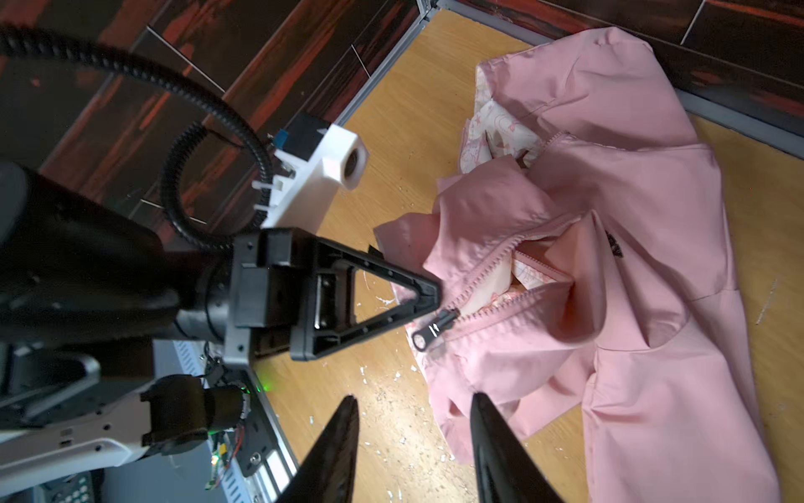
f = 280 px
* **the zipper slider L/R:** right
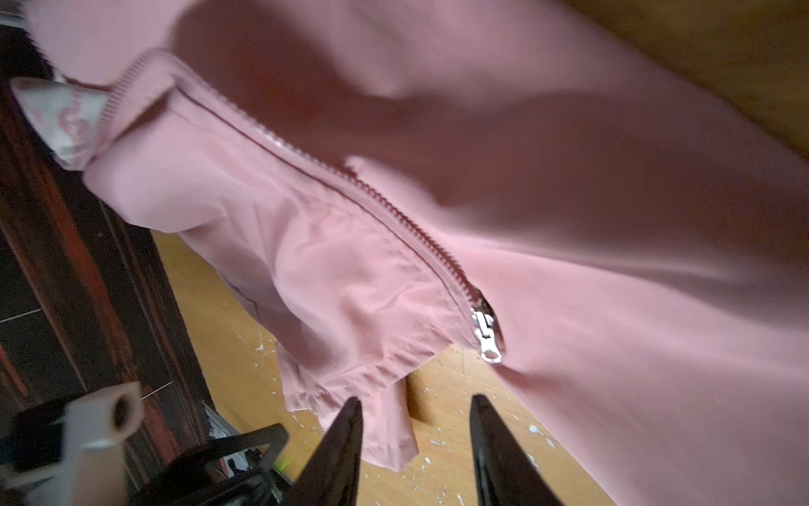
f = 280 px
* **the metal zipper slider L/R:** right
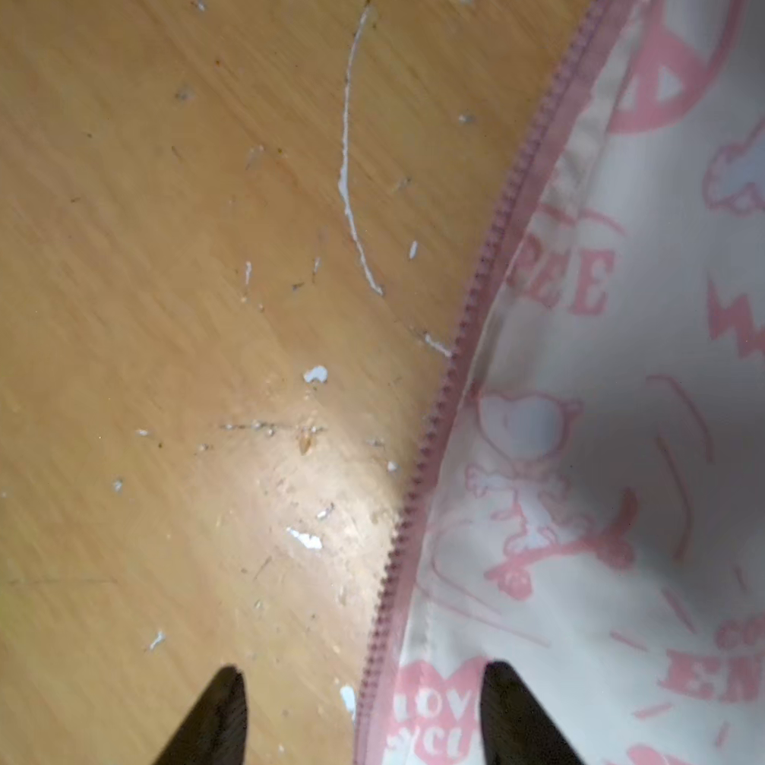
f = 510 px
* **the zipper teeth L/R:** right
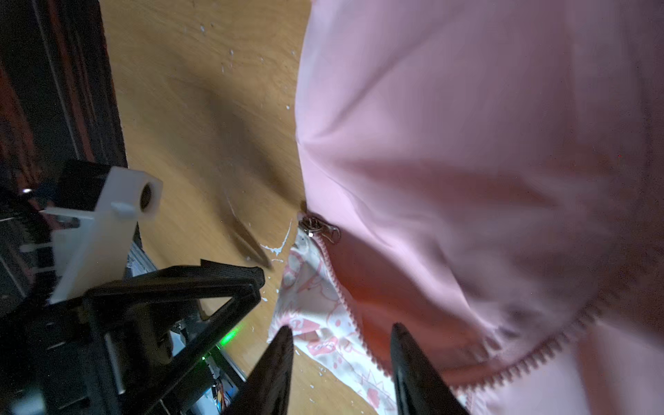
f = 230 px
* **the zipper teeth at x=540, y=356 L/R:** right
